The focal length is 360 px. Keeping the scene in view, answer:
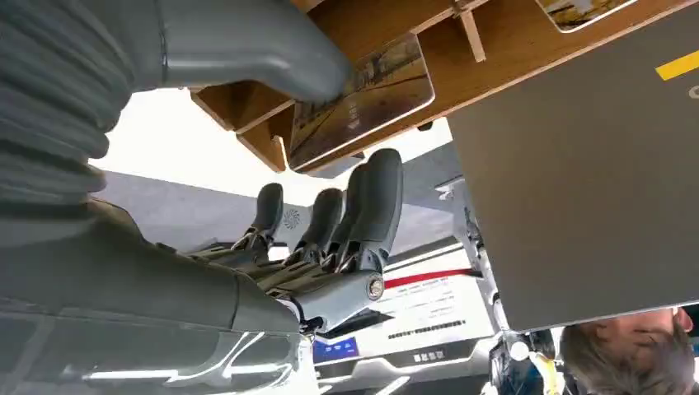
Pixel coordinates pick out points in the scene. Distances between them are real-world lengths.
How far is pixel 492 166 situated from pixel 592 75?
0.098 m

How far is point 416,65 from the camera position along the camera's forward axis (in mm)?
115

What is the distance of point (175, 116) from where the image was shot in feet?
1.072

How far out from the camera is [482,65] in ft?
0.448

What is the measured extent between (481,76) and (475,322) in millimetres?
6224

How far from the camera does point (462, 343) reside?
18.585 feet

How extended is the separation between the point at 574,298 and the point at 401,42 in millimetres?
197

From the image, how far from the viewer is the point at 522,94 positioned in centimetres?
29.4

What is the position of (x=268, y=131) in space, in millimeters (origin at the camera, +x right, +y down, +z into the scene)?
(-39, -33, 171)

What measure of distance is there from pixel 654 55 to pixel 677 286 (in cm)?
16.0

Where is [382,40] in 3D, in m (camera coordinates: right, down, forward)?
(0.012, -0.056, 0.126)

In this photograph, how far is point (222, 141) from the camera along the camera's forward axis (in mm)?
393

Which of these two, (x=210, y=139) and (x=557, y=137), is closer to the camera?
(x=557, y=137)

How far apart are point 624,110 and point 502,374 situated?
5.255 metres

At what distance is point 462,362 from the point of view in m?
5.604

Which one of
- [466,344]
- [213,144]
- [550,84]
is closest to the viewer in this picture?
[550,84]

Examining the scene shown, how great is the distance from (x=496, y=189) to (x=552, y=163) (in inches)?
1.69

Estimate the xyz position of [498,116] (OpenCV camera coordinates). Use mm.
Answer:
(125, -71, 299)

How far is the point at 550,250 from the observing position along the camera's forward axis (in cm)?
24.1

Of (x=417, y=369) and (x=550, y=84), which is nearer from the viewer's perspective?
(x=550, y=84)

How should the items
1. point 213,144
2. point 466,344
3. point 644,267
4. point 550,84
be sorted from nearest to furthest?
point 644,267
point 550,84
point 213,144
point 466,344

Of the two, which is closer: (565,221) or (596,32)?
(596,32)

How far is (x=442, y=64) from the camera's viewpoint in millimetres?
145
